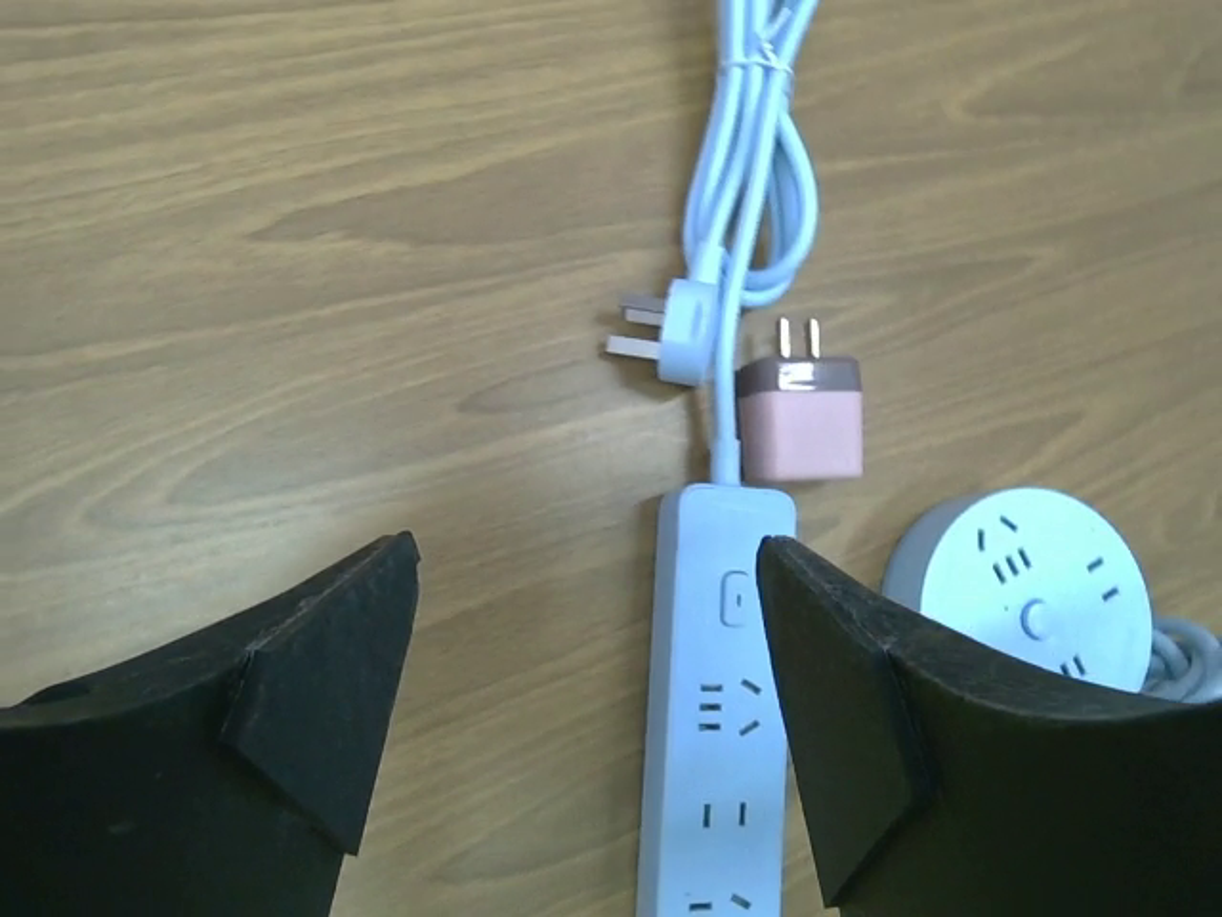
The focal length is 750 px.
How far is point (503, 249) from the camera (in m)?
0.268
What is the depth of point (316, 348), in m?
0.248
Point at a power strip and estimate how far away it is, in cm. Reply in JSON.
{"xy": [715, 734], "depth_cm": 24.6}
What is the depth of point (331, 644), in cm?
10.8
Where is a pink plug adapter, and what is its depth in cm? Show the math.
Pixel: (799, 402)
Opposite edges: (737, 403), (862, 396)
Span in the image = sqrt((862 - 737)^2 + (403 - 396)^2) = 125 px
Physical span: about 4.6 cm
Depth = focal length * physical span / span in the image = 750 * 4.6 / 125 = 27.6 cm
